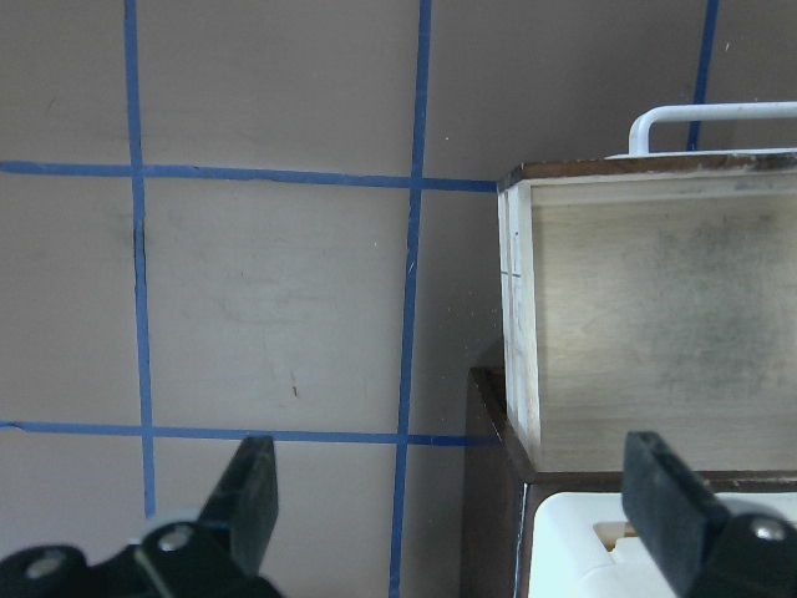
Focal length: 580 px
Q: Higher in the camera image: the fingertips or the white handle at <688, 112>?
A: the white handle at <688, 112>
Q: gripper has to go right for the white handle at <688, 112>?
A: yes
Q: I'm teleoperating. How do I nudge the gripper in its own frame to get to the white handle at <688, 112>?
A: 15.9 centimetres to the right / 10.9 centimetres up / 23.7 centimetres forward
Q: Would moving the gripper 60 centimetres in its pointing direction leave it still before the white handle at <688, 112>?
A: no
